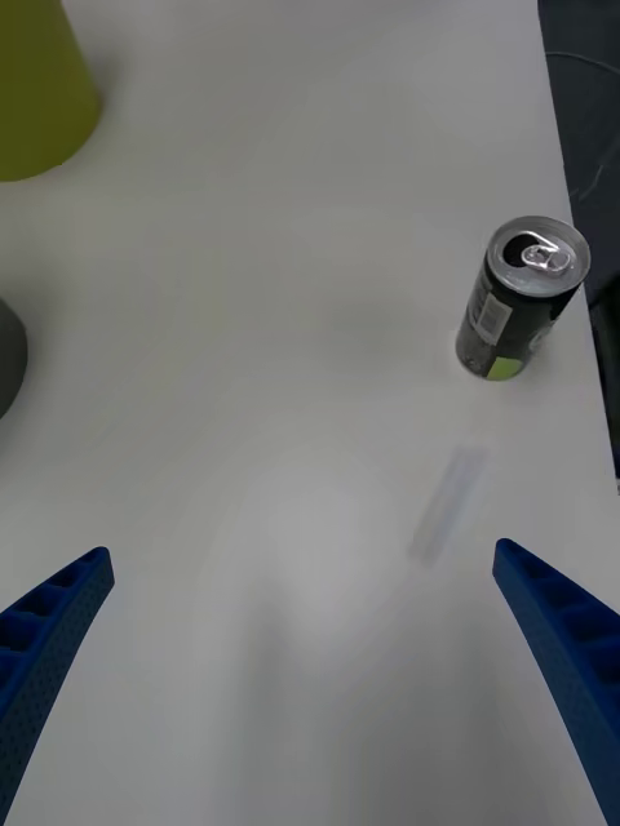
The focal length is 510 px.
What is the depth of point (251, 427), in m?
0.36
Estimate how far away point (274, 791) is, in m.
0.28
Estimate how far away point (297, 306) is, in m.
0.40
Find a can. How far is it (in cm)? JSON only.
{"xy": [526, 276], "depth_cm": 26.6}
